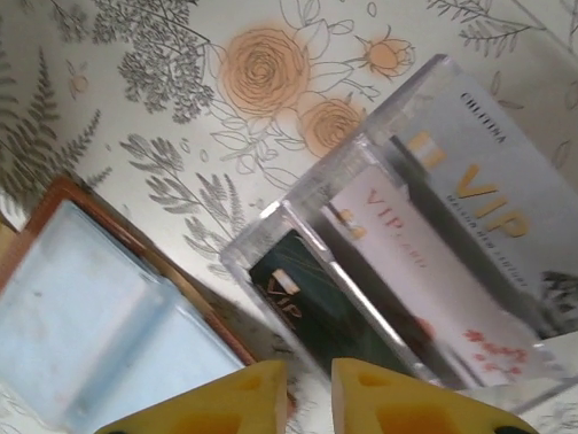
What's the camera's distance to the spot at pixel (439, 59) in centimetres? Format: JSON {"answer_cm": 12.7}
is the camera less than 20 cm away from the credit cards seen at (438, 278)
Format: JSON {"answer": true}
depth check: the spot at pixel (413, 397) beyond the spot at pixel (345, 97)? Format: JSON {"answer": false}
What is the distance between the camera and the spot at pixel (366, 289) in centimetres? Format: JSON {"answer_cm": 16.8}
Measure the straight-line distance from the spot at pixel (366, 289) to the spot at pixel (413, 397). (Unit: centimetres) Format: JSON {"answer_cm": 9.7}
